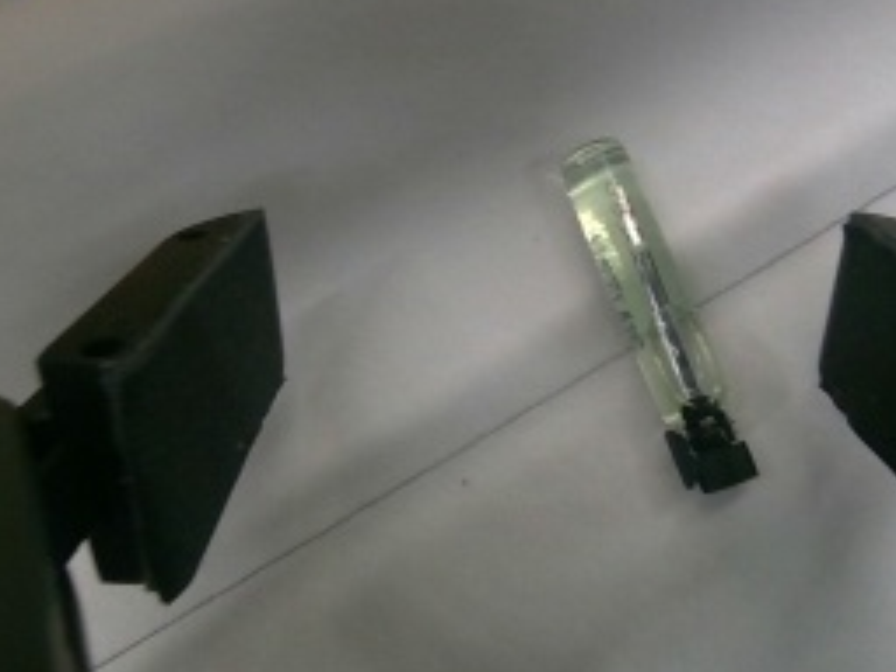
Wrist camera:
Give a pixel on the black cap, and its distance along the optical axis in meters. [712, 453], 0.10 m
